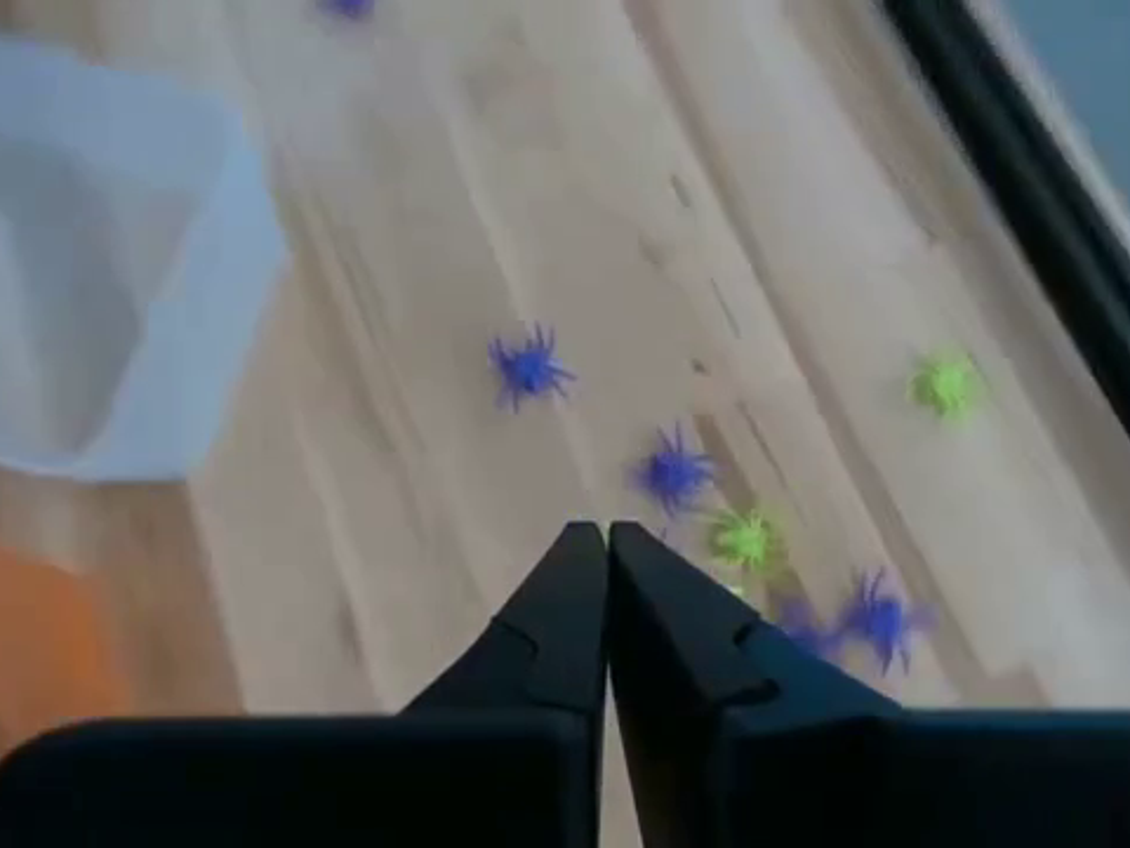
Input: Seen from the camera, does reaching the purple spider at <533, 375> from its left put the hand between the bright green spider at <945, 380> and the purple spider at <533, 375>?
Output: No
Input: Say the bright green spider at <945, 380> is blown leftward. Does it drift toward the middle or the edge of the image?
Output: The middle
